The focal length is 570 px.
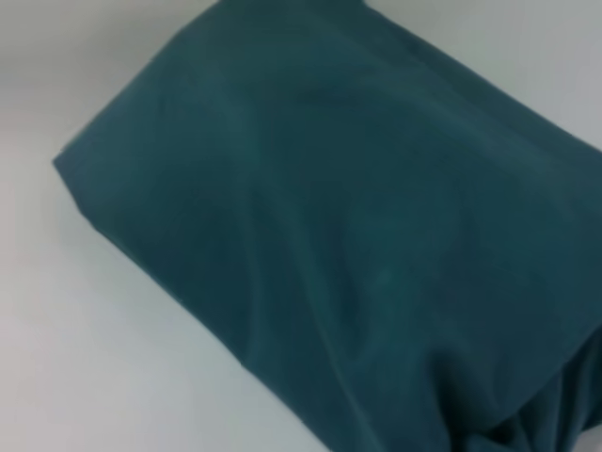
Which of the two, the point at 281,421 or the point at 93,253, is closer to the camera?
the point at 281,421

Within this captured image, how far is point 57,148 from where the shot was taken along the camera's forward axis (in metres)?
0.34

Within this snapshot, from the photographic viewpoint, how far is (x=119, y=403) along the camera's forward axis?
0.895 ft

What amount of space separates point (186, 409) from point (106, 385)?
4.1 centimetres

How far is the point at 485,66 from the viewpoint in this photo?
34.8cm

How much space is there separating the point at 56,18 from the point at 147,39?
0.06 meters

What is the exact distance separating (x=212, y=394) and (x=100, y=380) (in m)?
0.06

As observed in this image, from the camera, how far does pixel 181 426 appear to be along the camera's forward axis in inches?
10.52

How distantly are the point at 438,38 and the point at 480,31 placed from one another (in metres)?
0.03

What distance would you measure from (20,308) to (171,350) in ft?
0.28

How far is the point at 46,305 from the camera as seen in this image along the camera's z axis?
297mm

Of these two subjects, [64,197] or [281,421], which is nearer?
[281,421]

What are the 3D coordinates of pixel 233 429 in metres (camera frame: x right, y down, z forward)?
(-0.034, 0.093, 0.265)

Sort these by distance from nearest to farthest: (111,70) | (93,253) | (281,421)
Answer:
1. (281,421)
2. (93,253)
3. (111,70)

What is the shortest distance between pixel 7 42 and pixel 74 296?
18.3cm

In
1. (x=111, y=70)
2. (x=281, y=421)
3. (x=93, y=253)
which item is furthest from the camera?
(x=111, y=70)

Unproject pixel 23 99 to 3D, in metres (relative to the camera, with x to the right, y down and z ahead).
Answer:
(-0.172, -0.079, 0.350)

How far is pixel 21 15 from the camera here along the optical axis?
37.5 cm

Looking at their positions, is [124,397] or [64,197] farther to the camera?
[64,197]

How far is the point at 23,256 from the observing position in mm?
309

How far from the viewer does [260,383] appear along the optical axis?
27.4 centimetres

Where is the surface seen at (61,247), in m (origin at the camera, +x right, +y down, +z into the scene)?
(-0.132, 0.010, 0.311)

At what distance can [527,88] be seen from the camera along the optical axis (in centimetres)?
34.1
